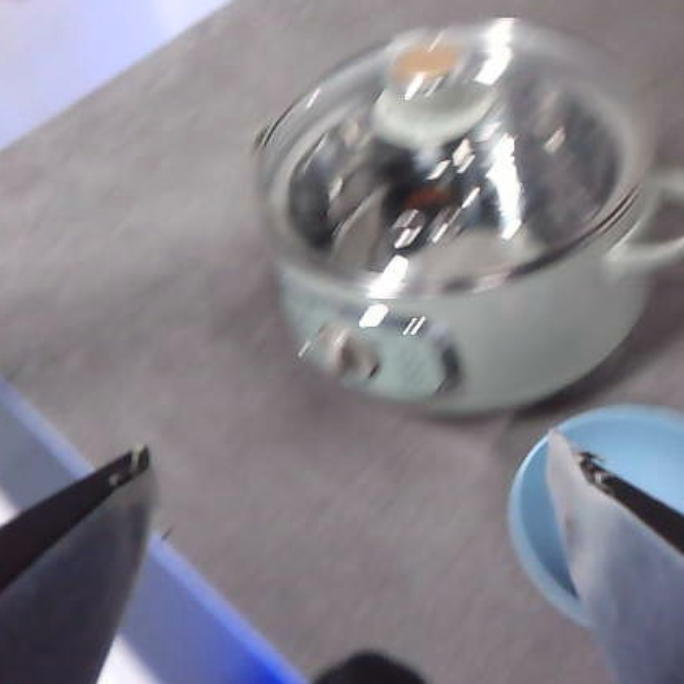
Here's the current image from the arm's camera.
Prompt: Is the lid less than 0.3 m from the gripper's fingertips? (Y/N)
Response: N.

